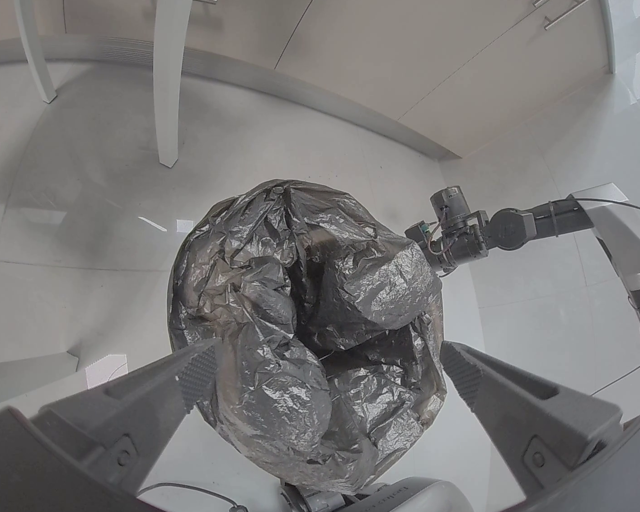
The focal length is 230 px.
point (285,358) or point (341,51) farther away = point (341,51)
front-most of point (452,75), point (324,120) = point (452,75)
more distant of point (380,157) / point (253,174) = point (380,157)
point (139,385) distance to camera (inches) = 2.1
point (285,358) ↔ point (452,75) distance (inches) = 26.6
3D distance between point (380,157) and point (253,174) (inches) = 17.0
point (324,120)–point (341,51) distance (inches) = 9.2
